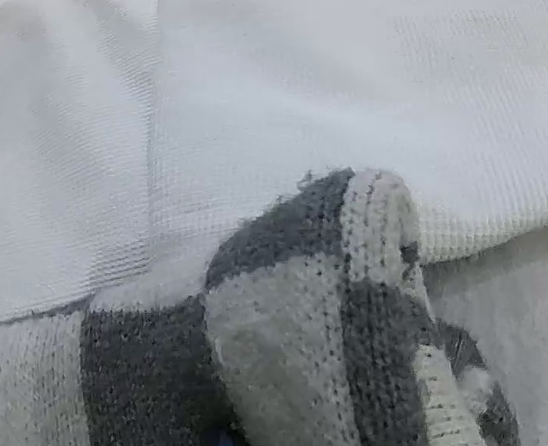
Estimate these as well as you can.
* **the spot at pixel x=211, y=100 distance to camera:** 172 millimeters
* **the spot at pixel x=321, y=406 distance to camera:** 92 millimeters
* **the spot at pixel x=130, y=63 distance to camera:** 189 millimeters
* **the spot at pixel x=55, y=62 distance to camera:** 203 millimeters
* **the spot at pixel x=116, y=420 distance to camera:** 114 millimeters
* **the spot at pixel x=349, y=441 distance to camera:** 89 millimeters
